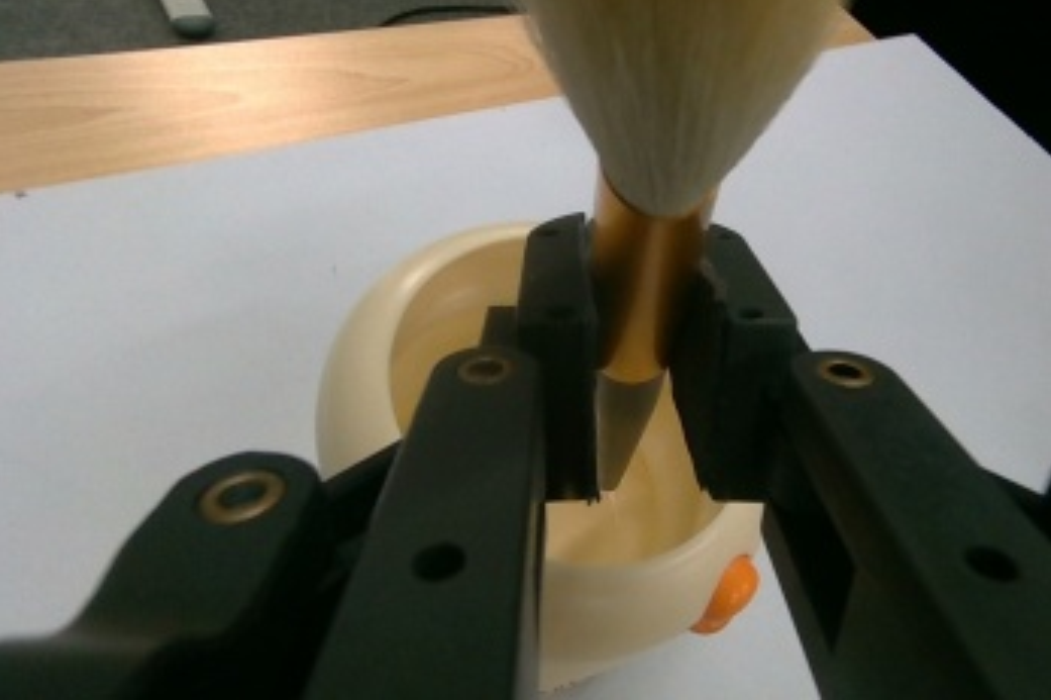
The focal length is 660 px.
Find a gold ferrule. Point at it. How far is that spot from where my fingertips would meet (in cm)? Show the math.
Where the fingertips would meet: pixel (619, 308), depth ≈ 10.8 cm
Gold ferrule: pixel (646, 246), depth ≈ 9.2 cm
Ahead = object depth - fingertip depth = 9.2 - 10.8 = -1.6 cm
Right of the fingertips ≈ 0.3 cm
Down from the fingertips ≈ -0.8 cm
Straight-line distance = sqrt(ahead^2 + right^2 + down^2) = sqrt((-1.6)^2 + 0.3^2 + (-0.8)^2) = 1.8 cm
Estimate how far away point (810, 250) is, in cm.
34.5
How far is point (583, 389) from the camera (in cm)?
8.7
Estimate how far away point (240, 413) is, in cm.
21.1
